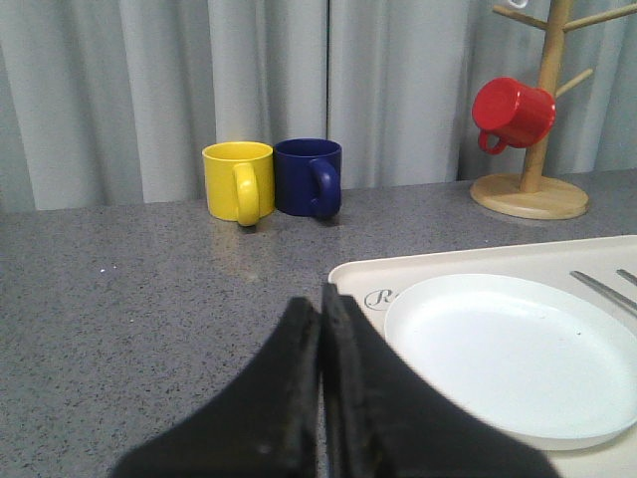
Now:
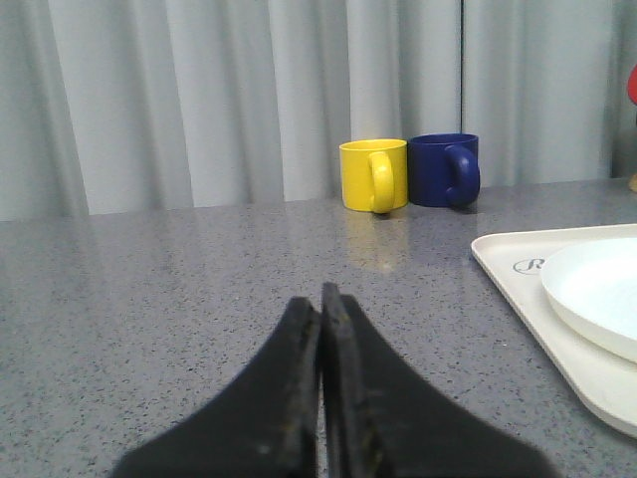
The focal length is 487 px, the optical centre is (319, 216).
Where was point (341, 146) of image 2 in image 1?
[205, 152]
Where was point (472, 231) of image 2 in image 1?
[331, 250]
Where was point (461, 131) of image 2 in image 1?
[327, 134]
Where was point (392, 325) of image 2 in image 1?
hidden
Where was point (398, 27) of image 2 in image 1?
[263, 24]
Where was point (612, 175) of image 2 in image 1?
[458, 178]
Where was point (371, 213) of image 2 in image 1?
[236, 224]
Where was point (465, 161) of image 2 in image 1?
[327, 177]
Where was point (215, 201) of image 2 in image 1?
[62, 203]
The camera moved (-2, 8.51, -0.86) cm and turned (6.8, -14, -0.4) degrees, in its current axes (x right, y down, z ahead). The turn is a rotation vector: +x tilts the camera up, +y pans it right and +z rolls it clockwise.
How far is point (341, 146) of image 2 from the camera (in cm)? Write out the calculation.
Match in image 1: (205, 152)
Lens distortion: small
Corrected for the turn = (205, 152) rotated by (-6.8, 14, 0.4) degrees = (327, 211)
Shift in y = 211 - 146 = 65 px
Pixels from centre = 211 - 216 = -5 px
Depth = (focal length × move down - pixels from centre × move ahead) / shift = (487 × 8.51 - (-5) × (-0.86)) / 65 = (4144.37 - 4.3) / 65 = 4140.07 / 65 = 63.7 cm
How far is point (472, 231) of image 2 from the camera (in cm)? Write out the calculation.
Match in image 1: (331, 250)
Lens distortion: small
Corrected for the turn = (331, 250) rotated by (-6.8, 14, 0.4) degrees = (454, 312)
Shift in y = 312 - 231 = 81 px
Pixels from centre = 312 - 216 = 96 px
Depth = (focal length × move down - pixels from centre × move ahead) / shift = (487 × 8.51 - 96 × (-0.86)) / 81 = (4144.37 - (-82.56)) / 81 = 4226.93 / 81 = 52.2 cm
